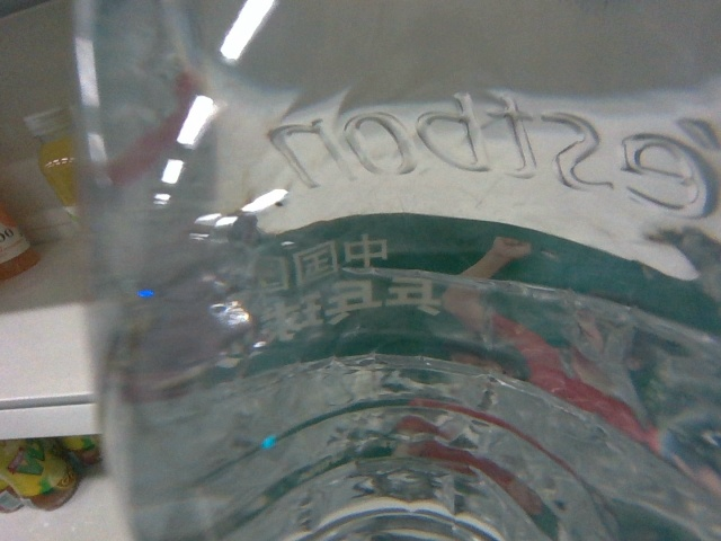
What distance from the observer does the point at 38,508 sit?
632mm

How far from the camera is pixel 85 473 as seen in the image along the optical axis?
0.668 m

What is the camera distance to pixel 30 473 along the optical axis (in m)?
0.592

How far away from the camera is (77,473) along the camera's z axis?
2.154ft

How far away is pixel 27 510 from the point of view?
641 millimetres

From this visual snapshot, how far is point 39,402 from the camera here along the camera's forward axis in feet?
1.192

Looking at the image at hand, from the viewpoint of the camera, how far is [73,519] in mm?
610

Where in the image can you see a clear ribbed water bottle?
(452, 338)
